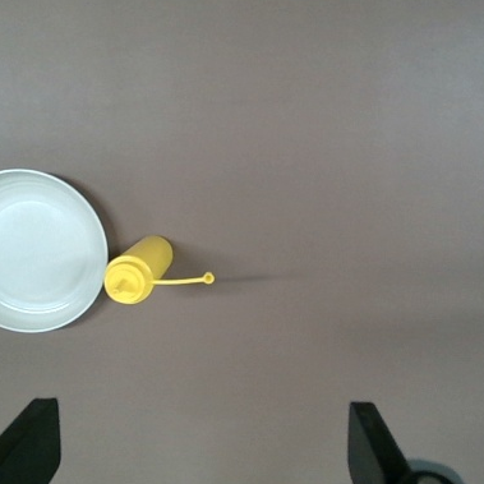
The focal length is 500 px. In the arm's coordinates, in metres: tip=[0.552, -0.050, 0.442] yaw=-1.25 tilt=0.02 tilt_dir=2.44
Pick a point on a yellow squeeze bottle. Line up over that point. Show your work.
Yellow squeeze bottle: pixel (133, 272)
Spot straight below the gripper: (235, 236)
Gap right in the image ≈ -0.090 m
Gap up in the image ≈ -0.012 m
Image right, in the arm's axes = (cos(yaw), sin(yaw)) = (cos(-1.25), sin(-1.25)) = (0.315, -0.949)
Image up, in the arm's axes = (-sin(yaw), cos(yaw)) = (0.949, 0.315)
Move = gap right × image right + gap up × image up = -0.090 × (0.315, -0.949) + (-0.012) × (0.949, 0.315) = (-0.040, 0.082) m
Target = tip + move = (0.552, -0.050) + (-0.040, 0.082) = (0.512, 0.032) m
Length of the move = √((-0.040)² + 0.082²) = 0.091 m
Already lined up (within 0.02 m)? 0.091 ≥ 0.02, so no
